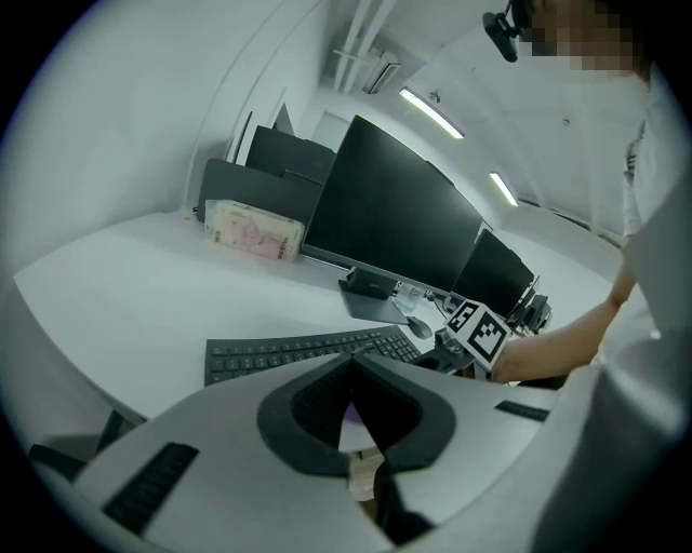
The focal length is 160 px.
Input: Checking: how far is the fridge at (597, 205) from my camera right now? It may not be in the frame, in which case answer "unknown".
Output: unknown
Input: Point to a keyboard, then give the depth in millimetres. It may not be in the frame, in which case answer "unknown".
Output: (292, 353), 226 millimeters
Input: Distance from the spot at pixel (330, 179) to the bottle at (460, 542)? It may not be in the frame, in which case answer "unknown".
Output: unknown
